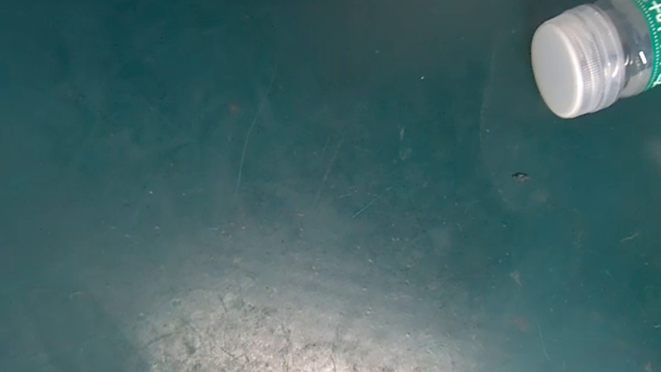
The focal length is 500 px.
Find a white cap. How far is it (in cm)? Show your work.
Position in the image: (577, 58)
Opposite edges: (562, 13), (594, 110)
Apparent size = √((594 - 562)² + (110 - 13)²) = 102 px
Physical size ≈ 3.9 cm
Distance from the camera = focal length × physical size / apparent size = 500 × 3.9 / 102 = 19.1 cm
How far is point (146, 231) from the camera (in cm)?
21.0
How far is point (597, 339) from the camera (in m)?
0.26
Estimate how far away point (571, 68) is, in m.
0.20
